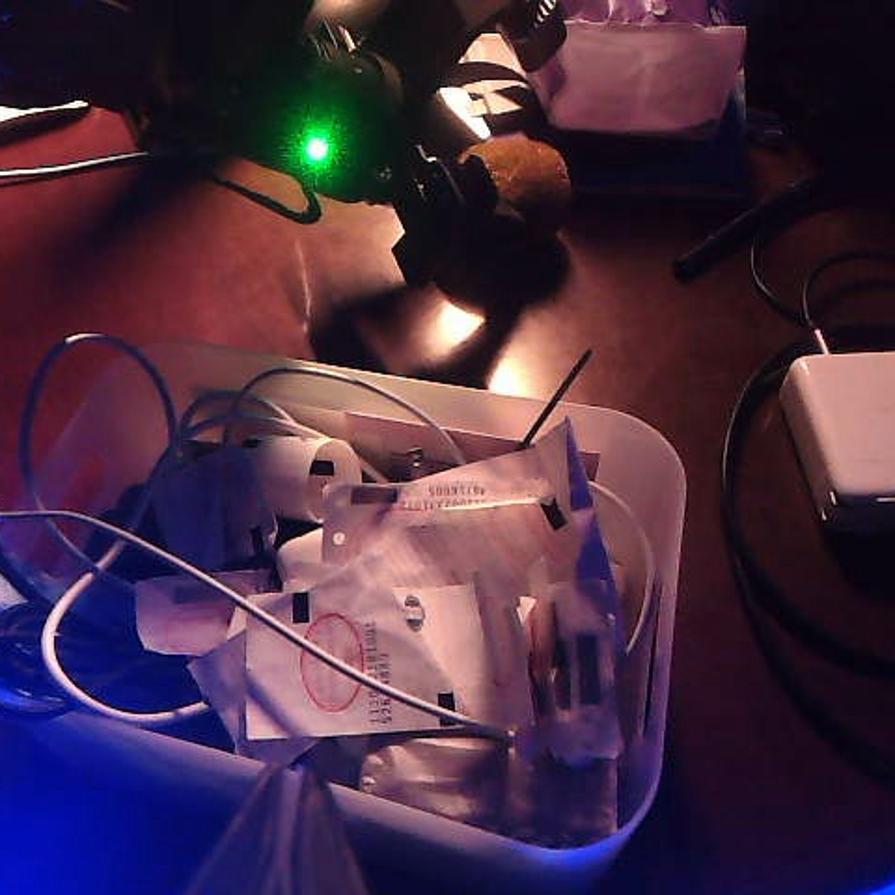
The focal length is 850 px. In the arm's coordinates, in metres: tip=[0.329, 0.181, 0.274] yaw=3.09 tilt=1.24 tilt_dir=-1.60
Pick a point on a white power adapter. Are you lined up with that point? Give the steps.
White power adapter: pixel (879, 435)
Going straight down, the gripper lands: below the image
Error right in the image ≈ 0.204 m
Error up in the image ≈ 0.200 m
Image right, in the arm's axes = (cos(yaw), sin(yaw)) = (cos(3.09), sin(3.09)) = (-0.999, 0.052)
Image up, in the arm's axes = (-sin(yaw), cos(yaw)) = (-0.052, -0.999)
Move = error right × image right + error up × image up = 0.204 × (-0.999, 0.052) + 0.200 × (-0.052, -0.999) = (-0.214, -0.189) m
New position = tip + move = (0.329, 0.181) + (-0.214, -0.189) = (0.115, -0.008) m
Distance to move = √((-0.214)² + (-0.189)²) = 0.286 m
Lined up (within 0.02 m)? 0.286 ≥ 0.02, so no
